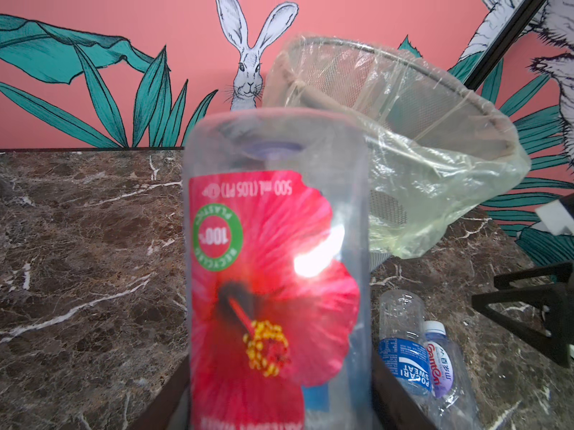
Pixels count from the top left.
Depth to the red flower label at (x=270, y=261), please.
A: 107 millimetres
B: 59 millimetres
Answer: B
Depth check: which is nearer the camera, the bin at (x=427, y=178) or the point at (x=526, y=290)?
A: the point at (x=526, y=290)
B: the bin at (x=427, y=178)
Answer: B
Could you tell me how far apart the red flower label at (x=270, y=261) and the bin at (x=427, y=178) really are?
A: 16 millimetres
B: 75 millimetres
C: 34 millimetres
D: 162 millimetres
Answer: D
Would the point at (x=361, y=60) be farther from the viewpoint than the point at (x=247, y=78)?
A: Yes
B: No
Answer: B
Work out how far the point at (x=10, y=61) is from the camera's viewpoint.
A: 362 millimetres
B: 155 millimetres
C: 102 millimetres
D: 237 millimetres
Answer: A
